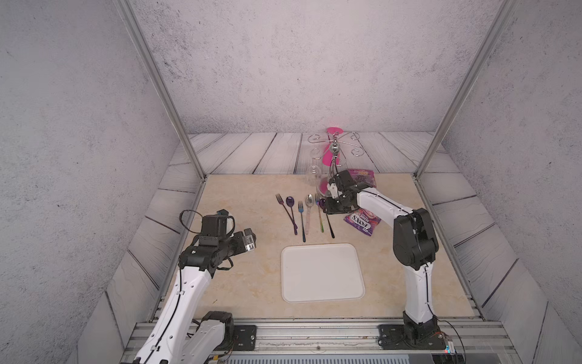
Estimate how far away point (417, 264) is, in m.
0.58
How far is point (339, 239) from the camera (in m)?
0.98
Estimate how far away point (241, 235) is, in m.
0.70
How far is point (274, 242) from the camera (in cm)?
98.7
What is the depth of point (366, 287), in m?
0.85
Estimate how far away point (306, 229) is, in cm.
101.5
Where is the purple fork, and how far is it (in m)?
(279, 197), 1.129 m
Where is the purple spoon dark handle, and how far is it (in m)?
(290, 200), 1.109 m
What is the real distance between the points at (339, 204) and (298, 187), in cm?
36.7
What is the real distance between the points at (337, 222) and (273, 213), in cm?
30.0
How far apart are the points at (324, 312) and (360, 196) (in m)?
0.43
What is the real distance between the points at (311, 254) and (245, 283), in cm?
27.8
